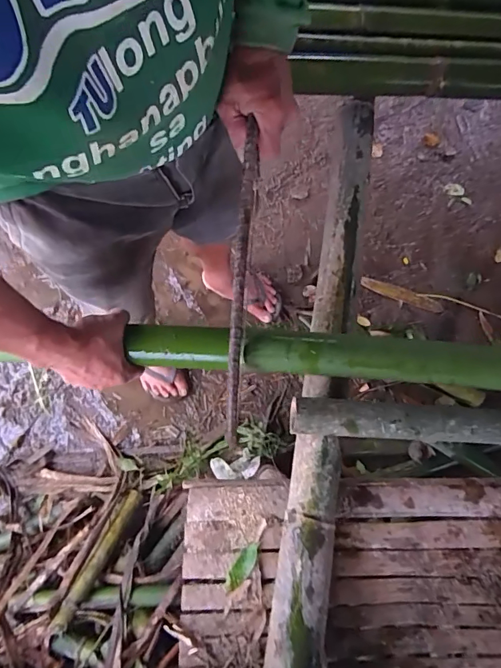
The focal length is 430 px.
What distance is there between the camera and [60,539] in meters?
1.089

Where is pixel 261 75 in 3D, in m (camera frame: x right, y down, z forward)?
(0.010, -0.240, 0.400)

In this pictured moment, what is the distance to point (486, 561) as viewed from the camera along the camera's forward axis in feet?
1.780

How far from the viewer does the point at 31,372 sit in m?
1.192

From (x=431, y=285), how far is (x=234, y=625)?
40.46 inches

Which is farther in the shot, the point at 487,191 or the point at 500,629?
the point at 487,191

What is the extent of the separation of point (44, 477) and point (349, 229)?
98.2 centimetres

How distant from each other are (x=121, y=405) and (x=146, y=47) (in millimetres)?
1009

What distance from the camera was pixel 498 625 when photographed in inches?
20.79

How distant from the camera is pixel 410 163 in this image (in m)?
1.317

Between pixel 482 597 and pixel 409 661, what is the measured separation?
0.392ft

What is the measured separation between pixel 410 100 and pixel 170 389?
1.140 meters

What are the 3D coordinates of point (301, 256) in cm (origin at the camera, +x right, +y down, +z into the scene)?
(14.9, -22.9, 127.4)

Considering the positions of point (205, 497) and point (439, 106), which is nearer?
point (205, 497)

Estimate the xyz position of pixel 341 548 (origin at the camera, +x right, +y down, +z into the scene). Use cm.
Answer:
(11.6, 27.3, 54.9)

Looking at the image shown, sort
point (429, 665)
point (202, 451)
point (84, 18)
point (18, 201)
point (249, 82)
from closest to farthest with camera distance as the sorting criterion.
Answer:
point (84, 18) < point (249, 82) < point (18, 201) < point (429, 665) < point (202, 451)

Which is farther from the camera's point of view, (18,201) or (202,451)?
(202,451)

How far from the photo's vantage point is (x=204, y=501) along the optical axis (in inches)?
21.89

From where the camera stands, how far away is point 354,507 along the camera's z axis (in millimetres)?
559

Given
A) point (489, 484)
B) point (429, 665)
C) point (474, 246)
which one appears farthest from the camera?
point (474, 246)

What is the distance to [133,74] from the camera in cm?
27.9

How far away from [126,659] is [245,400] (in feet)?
1.981

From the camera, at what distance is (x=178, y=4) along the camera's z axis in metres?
0.266
